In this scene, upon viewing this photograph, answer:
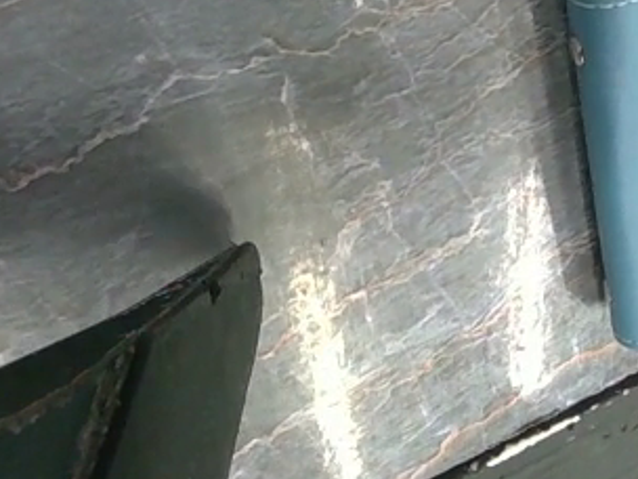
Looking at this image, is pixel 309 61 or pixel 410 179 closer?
pixel 309 61

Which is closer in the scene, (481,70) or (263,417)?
(481,70)

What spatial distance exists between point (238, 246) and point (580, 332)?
0.11 m

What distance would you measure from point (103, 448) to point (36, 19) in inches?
2.58

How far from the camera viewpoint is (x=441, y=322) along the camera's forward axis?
0.19 metres

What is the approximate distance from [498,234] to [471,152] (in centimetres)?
2.5

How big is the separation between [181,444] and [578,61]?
10.2cm

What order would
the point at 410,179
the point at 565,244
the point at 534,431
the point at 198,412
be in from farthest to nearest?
the point at 534,431 → the point at 565,244 → the point at 410,179 → the point at 198,412

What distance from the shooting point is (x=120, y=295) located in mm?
156

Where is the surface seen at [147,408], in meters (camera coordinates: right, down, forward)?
(-0.019, 0.019, 0.103)

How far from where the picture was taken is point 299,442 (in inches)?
7.67

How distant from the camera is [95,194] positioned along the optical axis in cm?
14.4

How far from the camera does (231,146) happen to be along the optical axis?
0.487 ft

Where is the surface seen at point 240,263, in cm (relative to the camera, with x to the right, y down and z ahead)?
(-1.2, 0.4, 14.0)

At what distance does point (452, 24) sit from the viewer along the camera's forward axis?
0.15m

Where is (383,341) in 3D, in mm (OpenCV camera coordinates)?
(15, 23, 189)

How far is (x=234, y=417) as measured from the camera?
0.14m

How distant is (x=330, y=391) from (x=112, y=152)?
0.08m

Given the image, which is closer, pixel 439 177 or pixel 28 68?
pixel 28 68

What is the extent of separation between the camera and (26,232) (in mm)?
143

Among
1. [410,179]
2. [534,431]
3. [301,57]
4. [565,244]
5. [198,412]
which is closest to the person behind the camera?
[198,412]

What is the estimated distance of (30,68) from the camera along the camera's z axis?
5.08 inches

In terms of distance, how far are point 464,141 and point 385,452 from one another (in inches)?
3.33
